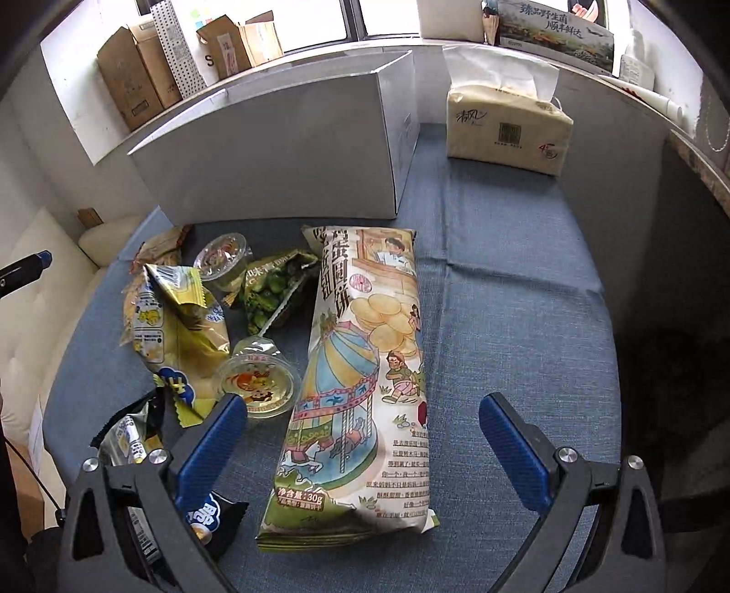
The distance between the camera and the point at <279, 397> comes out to 14 centimetres.
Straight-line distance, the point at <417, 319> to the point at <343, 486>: 8 centimetres.
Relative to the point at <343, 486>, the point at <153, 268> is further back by 3 centimetres.
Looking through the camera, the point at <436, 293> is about 17 centimetres away.
